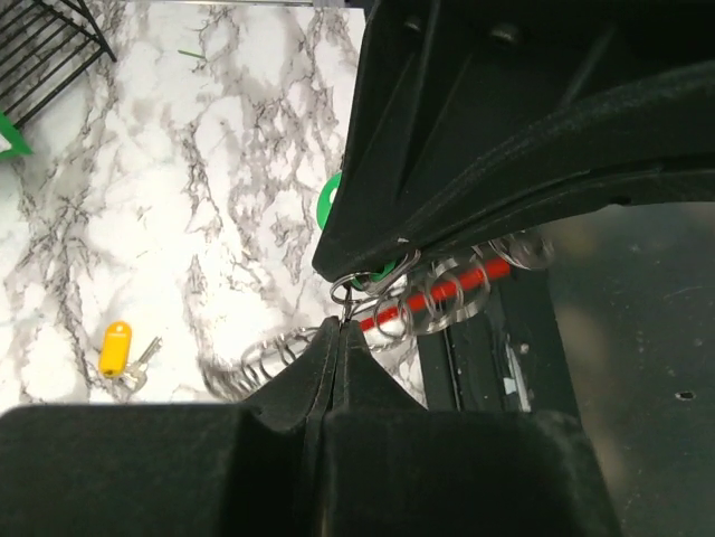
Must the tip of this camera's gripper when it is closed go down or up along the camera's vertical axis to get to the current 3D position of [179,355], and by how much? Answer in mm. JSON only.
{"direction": "down", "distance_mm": 56}

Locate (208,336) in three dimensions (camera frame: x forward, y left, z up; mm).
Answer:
(407, 142, -58)

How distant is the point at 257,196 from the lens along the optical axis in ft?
1.470

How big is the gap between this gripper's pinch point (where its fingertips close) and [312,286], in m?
0.289

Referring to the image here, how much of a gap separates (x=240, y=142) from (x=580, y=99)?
0.433 meters

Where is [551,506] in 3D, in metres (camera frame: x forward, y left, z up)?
(0.030, -0.013, -0.016)

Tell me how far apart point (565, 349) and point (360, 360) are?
1.401 feet

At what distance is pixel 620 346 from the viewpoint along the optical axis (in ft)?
1.570

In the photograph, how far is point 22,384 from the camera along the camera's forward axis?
0.371 meters

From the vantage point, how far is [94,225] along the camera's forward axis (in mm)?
413

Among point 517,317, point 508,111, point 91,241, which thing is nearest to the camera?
point 508,111

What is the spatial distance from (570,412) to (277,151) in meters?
0.409

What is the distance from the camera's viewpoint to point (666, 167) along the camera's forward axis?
7.9 centimetres

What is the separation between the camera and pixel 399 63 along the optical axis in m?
0.116

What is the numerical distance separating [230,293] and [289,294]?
0.185ft

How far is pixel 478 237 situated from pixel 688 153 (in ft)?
0.157

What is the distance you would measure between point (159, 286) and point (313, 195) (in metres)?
0.176

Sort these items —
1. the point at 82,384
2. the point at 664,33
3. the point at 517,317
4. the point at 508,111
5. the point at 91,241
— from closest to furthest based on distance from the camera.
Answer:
1. the point at 664,33
2. the point at 508,111
3. the point at 82,384
4. the point at 91,241
5. the point at 517,317

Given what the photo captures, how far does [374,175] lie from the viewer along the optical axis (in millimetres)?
121

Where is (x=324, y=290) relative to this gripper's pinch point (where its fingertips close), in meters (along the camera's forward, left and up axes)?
(0.288, 0.029, 0.002)

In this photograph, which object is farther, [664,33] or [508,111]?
[508,111]

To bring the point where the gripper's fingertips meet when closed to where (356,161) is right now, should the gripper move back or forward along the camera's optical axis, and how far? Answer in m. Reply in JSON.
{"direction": "back", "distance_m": 0.024}

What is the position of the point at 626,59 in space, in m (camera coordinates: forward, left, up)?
(0.070, -0.043, 0.035)

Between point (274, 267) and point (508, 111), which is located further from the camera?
point (274, 267)

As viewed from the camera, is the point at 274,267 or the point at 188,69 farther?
the point at 188,69

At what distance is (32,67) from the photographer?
42.8cm

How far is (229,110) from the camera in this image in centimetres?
46.5
